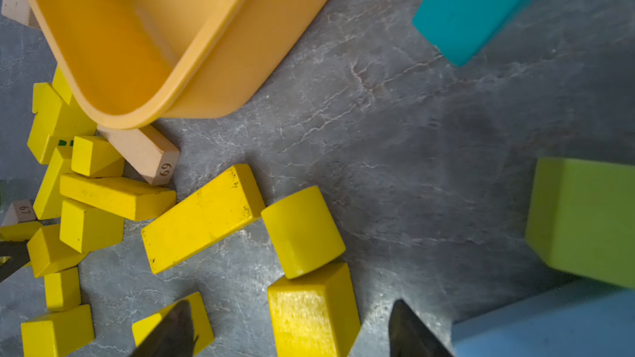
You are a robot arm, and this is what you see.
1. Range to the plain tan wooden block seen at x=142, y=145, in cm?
19.4 centimeters
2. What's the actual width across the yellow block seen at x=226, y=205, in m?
0.030 meters
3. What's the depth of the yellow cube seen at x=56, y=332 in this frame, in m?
0.226 meters
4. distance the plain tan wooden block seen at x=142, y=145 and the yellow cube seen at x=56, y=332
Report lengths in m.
0.162 meters
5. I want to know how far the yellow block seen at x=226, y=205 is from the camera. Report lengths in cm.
15.9 centimeters
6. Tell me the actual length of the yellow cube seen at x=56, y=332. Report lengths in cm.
5.9 centimeters
